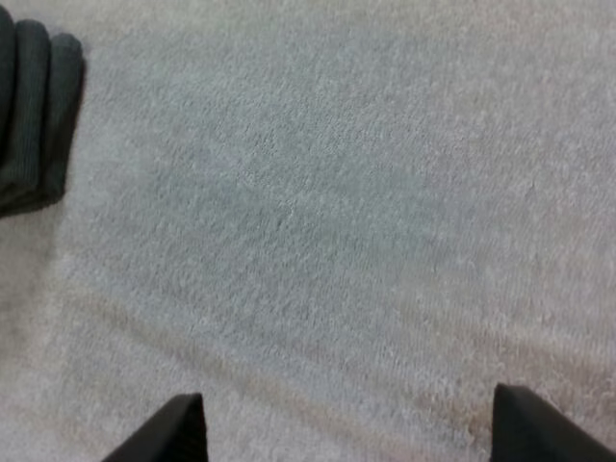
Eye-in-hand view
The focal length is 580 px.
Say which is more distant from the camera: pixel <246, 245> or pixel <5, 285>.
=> pixel <5, 285>
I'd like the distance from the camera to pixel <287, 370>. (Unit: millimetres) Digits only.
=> 340
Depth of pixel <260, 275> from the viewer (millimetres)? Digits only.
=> 364
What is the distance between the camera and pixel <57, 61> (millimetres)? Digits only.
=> 476
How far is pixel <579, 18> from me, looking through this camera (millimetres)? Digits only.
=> 327
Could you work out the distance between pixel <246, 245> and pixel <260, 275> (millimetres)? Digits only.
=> 23
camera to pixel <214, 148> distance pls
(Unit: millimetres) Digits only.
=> 408
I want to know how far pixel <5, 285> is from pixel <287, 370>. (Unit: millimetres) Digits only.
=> 252
